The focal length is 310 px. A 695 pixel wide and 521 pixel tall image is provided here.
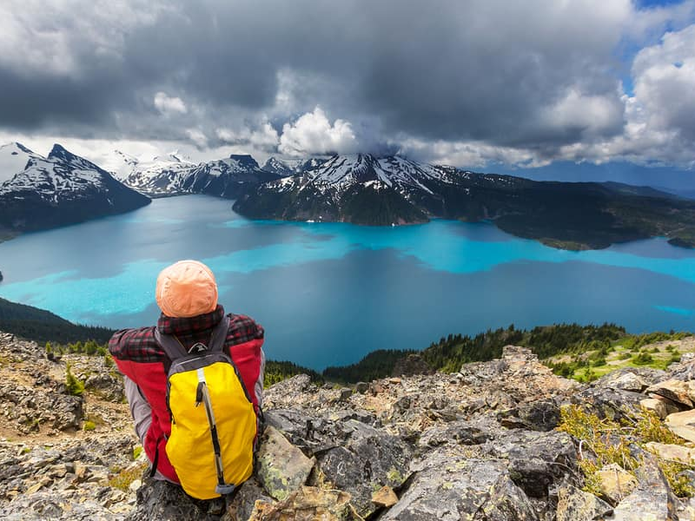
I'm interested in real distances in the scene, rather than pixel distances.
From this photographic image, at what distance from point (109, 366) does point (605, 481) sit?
1915 centimetres

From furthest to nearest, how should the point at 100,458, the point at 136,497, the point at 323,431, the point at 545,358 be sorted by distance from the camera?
the point at 545,358 > the point at 100,458 > the point at 323,431 > the point at 136,497

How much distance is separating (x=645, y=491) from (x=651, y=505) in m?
0.22

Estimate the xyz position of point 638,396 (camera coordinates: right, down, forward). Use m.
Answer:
(6.44, 3.06, 7.30)

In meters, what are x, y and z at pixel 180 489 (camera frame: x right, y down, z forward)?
(-1.84, 2.51, 3.31)

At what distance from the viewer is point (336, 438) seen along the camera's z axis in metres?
5.32

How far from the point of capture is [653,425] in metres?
4.49

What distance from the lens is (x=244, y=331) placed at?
304 centimetres

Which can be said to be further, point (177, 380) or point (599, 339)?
point (599, 339)

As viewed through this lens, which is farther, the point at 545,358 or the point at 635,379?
the point at 545,358

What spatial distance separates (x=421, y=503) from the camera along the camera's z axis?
3.08 meters

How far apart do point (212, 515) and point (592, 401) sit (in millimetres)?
8772

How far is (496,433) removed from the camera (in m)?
7.33

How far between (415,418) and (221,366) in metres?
10.5

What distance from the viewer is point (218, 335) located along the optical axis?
2.83 metres

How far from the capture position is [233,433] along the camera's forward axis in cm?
262

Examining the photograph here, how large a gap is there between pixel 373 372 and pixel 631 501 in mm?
52815

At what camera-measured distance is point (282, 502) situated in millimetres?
2777

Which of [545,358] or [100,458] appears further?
[545,358]

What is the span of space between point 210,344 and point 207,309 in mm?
333

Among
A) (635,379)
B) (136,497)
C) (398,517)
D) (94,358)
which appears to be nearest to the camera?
(398,517)

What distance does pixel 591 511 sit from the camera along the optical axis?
2828mm

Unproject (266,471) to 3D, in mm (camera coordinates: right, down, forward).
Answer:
(-920, 2359, 3428)
